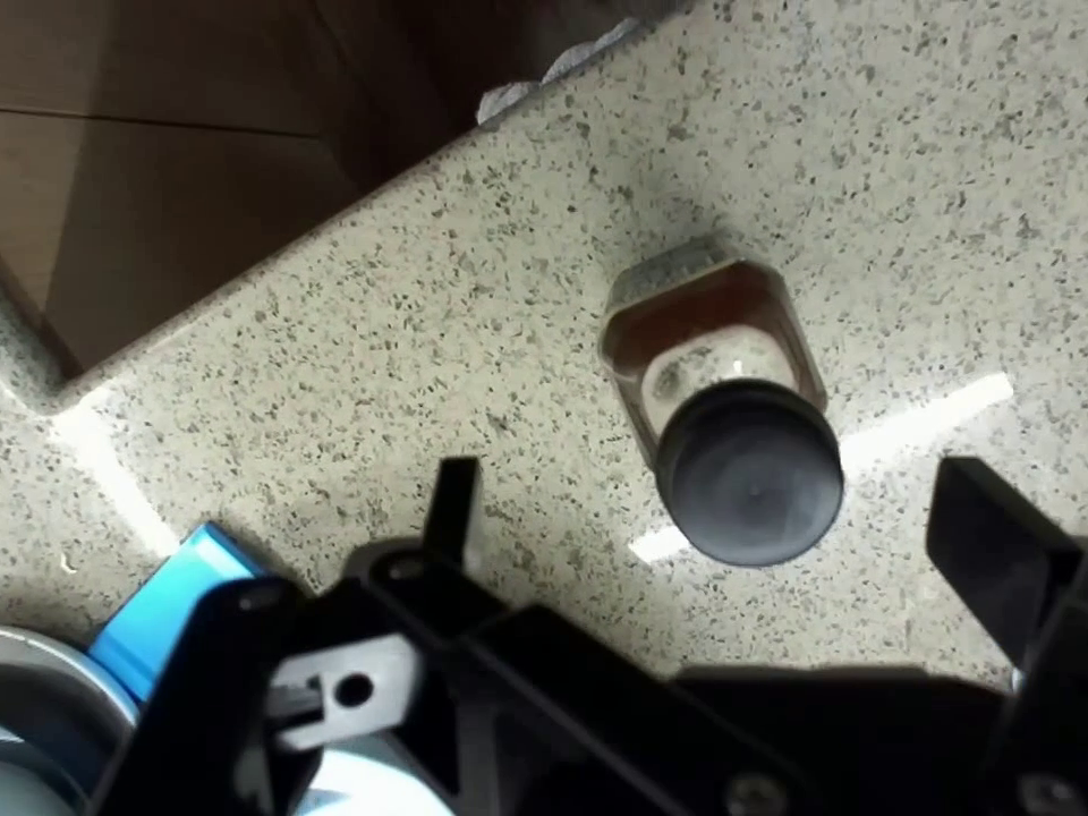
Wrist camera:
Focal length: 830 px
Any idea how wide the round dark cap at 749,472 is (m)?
0.039 metres
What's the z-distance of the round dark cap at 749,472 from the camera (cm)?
17.9 centimetres
